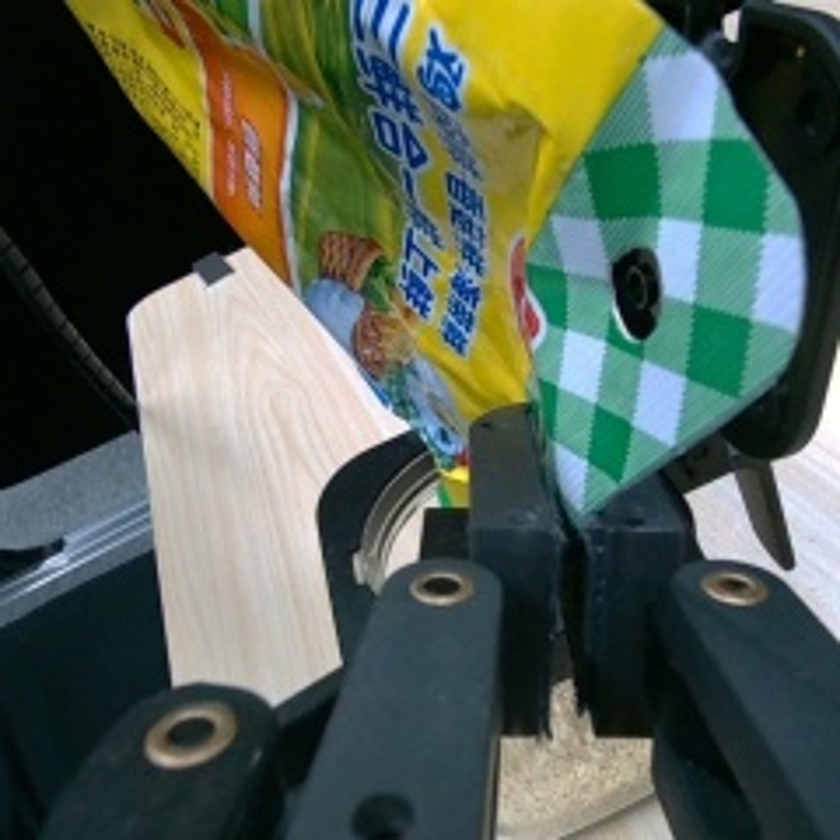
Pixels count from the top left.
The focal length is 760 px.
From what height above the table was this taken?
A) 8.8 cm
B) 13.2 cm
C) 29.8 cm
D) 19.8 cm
D) 19.8 cm
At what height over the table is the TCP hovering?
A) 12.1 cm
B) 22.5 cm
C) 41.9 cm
A) 12.1 cm
